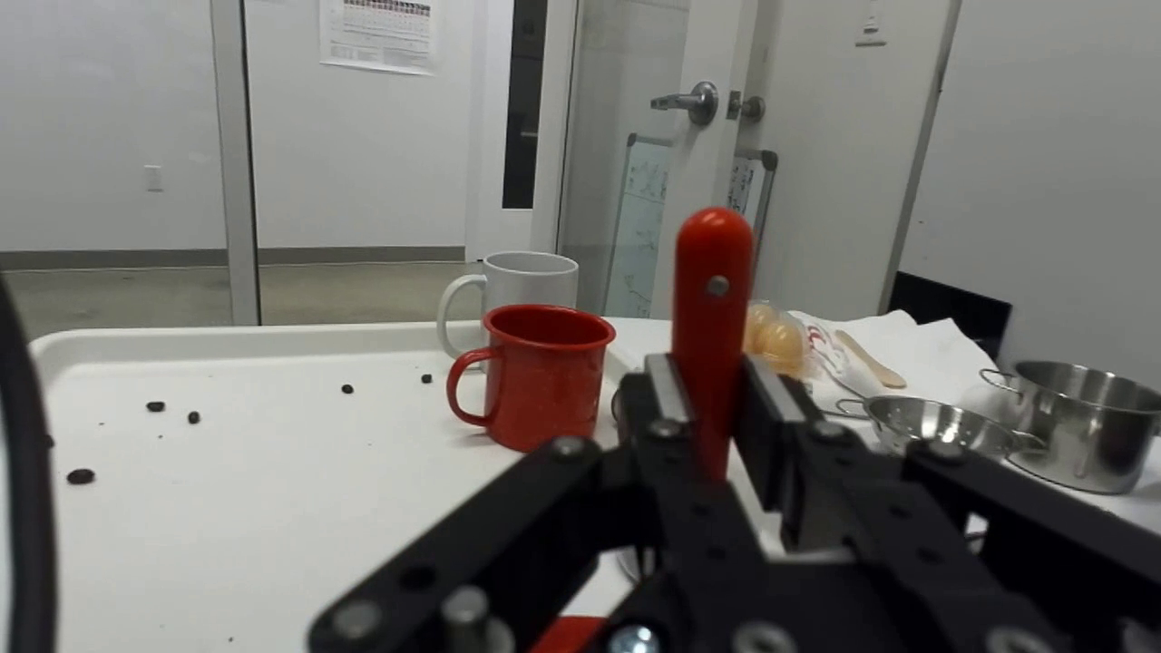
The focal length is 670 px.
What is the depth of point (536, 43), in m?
3.209
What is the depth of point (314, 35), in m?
2.832
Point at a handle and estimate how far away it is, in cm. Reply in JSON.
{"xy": [473, 279], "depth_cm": 53.4}
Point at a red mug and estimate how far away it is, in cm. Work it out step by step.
Location: (541, 352)
Endpoints: (456, 360), (600, 391)
Span in pixels = √((600 − 456)² + (391 − 360)²) = 147 px
Physical span ≈ 9.6 cm
Distance from the camera = focal length × physical span ÷ span in pixels = 670 × 9.6 ÷ 147 = 43.8 cm
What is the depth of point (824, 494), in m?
0.110
